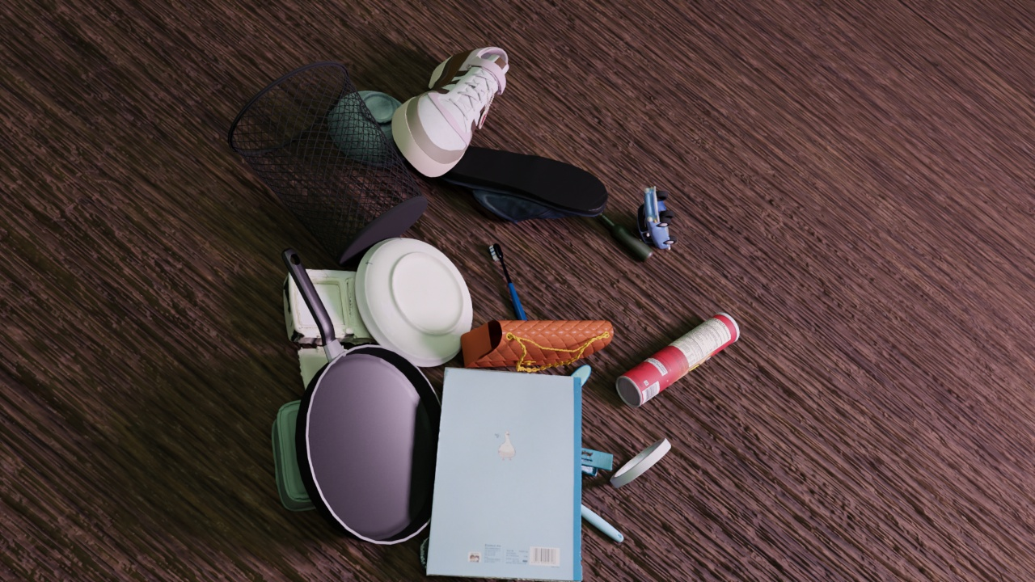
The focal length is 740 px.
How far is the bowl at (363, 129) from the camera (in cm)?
109.8
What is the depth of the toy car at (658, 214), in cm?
114.3
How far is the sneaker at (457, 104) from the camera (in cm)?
107.3
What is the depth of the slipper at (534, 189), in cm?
111.4
